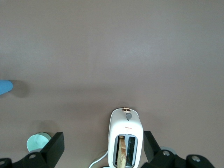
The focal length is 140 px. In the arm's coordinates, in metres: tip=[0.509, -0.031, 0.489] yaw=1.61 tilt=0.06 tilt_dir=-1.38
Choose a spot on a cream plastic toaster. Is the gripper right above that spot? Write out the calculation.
Cream plastic toaster: at (125, 140)
Spot straight below the gripper: (115, 84)
Offset right in the picture ~ 0.040 m
Offset up in the picture ~ -0.205 m
Picture right, in the arm's axes = (cos(yaw), sin(yaw)) = (cos(1.61), sin(1.61)) = (-0.039, 0.999)
Picture up, in the arm's axes = (-sin(yaw), cos(yaw)) = (-0.999, -0.039)
Move = offset right * picture right + offset up * picture up = 0.040 * (-0.039, 0.999) + (-0.205) * (-0.999, -0.039) = (0.203, 0.048) m
Goal = tip + move = (0.509, -0.031) + (0.203, 0.048) = (0.712, 0.017) m
Distance to move = sqrt(0.203**2 + 0.048**2) = 0.209 m
Lined up (within 0.02 m)? 0.209 >= 0.02, so no
